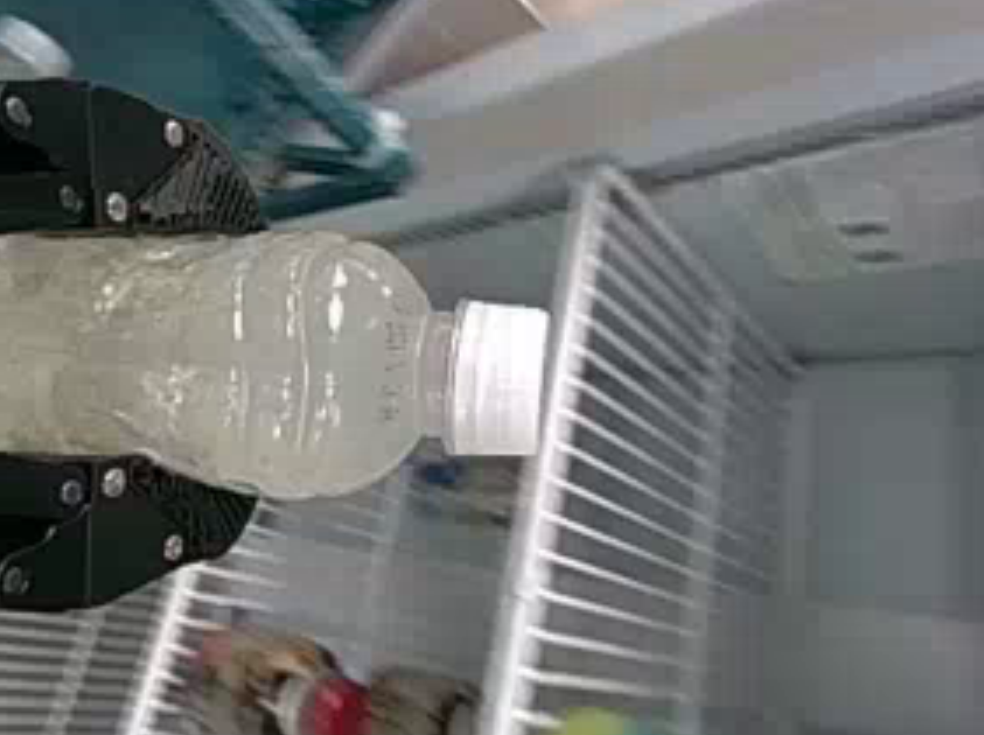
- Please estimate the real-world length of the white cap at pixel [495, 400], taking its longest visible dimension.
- 29 mm
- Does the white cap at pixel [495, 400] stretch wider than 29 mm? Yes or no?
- no
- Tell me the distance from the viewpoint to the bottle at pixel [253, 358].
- 132 mm
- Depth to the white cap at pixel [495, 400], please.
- 145 mm
